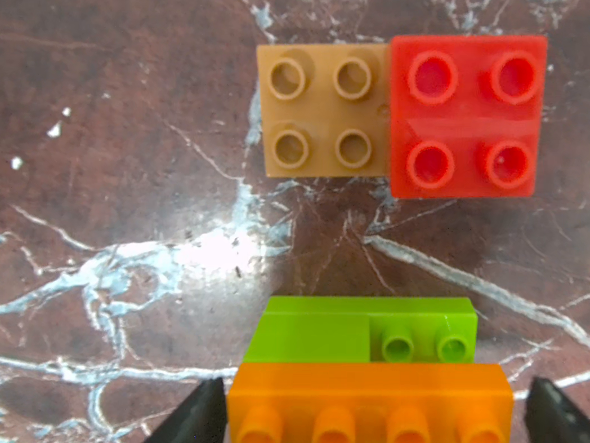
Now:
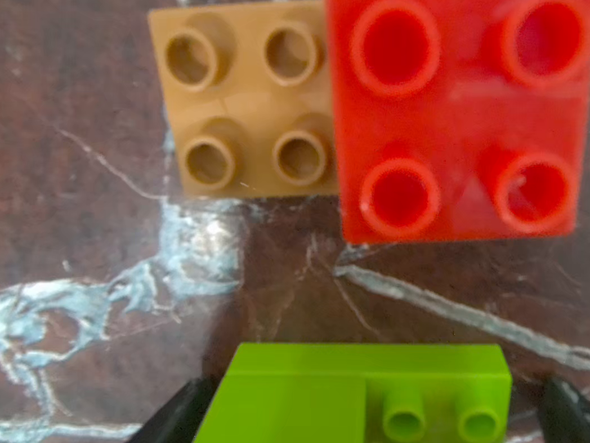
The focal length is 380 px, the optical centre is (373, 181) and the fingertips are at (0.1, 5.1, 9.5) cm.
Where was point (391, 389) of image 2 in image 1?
[388, 324]
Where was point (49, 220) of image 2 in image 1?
[149, 193]
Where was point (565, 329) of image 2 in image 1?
[533, 291]
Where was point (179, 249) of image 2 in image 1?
[247, 219]
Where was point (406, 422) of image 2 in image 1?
[400, 350]
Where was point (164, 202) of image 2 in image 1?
[240, 182]
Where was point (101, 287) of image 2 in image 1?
[181, 248]
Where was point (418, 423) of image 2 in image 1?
[408, 348]
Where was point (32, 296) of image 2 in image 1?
[124, 254]
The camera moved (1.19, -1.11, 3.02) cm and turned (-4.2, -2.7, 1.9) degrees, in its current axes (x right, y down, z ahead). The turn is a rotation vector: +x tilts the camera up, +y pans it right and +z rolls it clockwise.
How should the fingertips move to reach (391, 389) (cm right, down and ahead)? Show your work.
Match in image 1: (388, 324)
Lens distortion: small
Corrected for the turn = (388, 324) rotated by (4.2, 2.7, -1.9) degrees = (410, 293)
Parallax in y = 293 - 389 = -96 px
Pixels from centre = 293 - 181 = 112 px
Depth = (focal length * move down - pixels from centre * move ahead) / parallax = (380 * (-1.11) - 112 * 3.02) / (-96) = (-421.8 - 338.24) / (-96) = -760.04 / (-96) = 7.9 cm
Right of the camera ~ 0.4 cm
Down from the camera ~ 4.1 cm
Offset = (right, down, depth) - fingertips = (0.4, 4.1, 7.9) - (0.1, 5.1, 9.5) = (0.3, -1.0, -1.6) cm
Is that point where the fingertips would close? maybe
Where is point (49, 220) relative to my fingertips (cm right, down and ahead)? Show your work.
Match in image 1: (149, 193)
Lens distortion: small
Corrected for the turn = (149, 193) rotated by (4.2, 2.7, -1.9) degrees = (173, 172)
Parallax in x = 173 - 49 = 124 px
Pixels from centre = 173 - 373 = -200 px
Depth = (focal length * move right - pixels from centre * move ahead) / parallax = (380 * 1.19 - (-200) * 3.02) / 124 = (452.2 - (-604)) / 124 = 1056.2 / 124 = 8.5 cm
Right of the camera = (x - centre x) * depth / focal length = (49 - 373) * 8.5 / 380 = -7.2 cm
Down from the camera = (y - centre y) * depth / focal length = (220 - 181) * 8.5 / 380 = 0.9 cm
Offset = (right, down, depth) - fingertips = (-7.2, 0.9, 8.5) - (0.1, 5.1, 9.5) = (-7.3, -4.2, -1.0) cm
Is that point where the fingertips would close? no
